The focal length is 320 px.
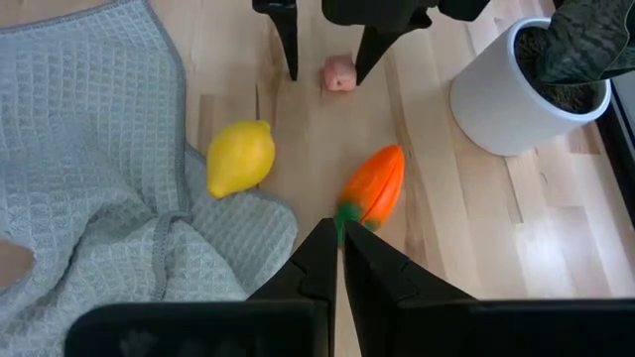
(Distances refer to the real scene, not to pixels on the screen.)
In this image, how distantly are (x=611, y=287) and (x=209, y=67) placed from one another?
393 mm

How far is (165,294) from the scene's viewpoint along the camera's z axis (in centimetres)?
16.8

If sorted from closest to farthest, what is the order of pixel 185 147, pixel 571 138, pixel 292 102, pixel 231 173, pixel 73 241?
1. pixel 73 241
2. pixel 231 173
3. pixel 185 147
4. pixel 292 102
5. pixel 571 138

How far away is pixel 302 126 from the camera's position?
26.4cm

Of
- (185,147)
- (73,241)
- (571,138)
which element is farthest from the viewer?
(571,138)

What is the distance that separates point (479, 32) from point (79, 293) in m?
0.407

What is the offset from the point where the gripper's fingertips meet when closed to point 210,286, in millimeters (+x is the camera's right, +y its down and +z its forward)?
(-67, 40, 64)

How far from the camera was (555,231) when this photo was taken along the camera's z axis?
28.8cm

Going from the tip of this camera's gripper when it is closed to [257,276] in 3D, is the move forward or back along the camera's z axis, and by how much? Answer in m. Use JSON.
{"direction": "forward", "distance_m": 0.085}

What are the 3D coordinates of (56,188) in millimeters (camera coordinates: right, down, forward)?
(-124, 5, 153)

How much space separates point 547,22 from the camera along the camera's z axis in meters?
0.261

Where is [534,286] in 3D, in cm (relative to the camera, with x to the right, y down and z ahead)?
(18.1, 9.0, 26.6)

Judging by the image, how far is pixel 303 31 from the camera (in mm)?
294

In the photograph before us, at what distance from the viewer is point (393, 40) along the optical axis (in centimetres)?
24.7

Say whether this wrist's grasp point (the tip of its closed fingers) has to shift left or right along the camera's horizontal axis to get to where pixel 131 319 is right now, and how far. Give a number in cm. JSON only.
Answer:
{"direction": "left", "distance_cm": 3.0}

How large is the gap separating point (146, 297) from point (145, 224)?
37 millimetres

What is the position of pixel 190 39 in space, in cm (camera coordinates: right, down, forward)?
(-10.3, -11.4, 26.6)

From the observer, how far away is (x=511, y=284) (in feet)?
0.861

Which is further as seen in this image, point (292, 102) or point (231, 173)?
point (292, 102)

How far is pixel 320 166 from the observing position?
0.257 metres

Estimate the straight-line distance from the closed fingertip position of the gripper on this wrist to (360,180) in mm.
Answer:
122

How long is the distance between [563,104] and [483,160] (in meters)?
0.073

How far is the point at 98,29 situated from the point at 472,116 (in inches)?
12.29

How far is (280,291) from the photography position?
62mm

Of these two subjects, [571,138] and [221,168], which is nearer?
[221,168]

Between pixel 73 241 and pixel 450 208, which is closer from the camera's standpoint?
pixel 73 241

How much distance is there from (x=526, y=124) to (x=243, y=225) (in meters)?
0.230
